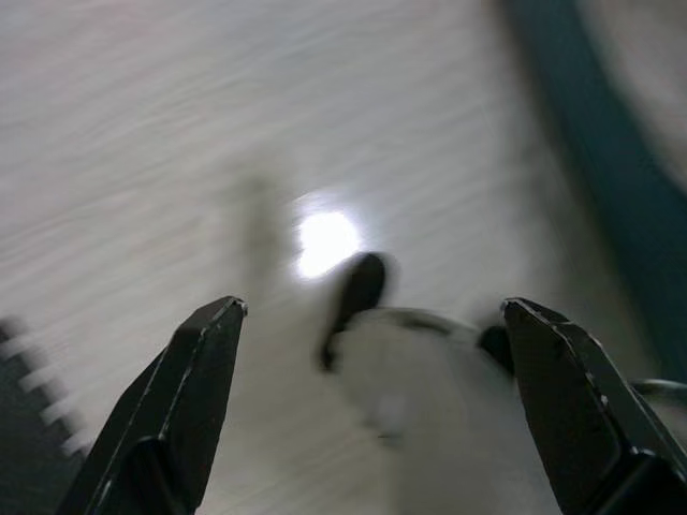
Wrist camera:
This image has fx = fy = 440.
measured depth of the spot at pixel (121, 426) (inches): 2.7
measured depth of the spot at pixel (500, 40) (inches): 31.5
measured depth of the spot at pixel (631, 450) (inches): 2.6
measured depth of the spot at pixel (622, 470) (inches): 2.7
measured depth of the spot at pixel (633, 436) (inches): 2.6
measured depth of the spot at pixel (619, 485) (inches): 2.7
